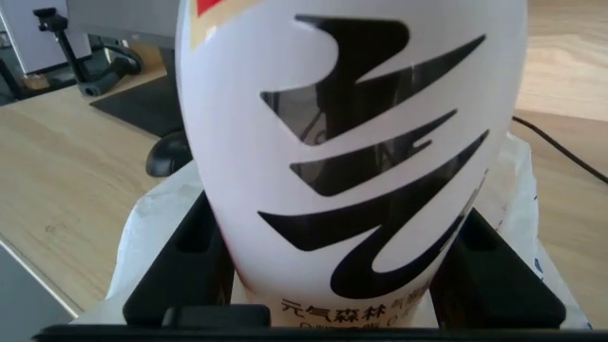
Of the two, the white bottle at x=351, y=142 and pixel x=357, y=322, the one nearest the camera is the white bottle at x=351, y=142.
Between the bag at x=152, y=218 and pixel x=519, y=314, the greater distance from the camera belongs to the bag at x=152, y=218.
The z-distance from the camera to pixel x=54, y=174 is 15 inches.
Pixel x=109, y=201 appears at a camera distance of 13 inches.
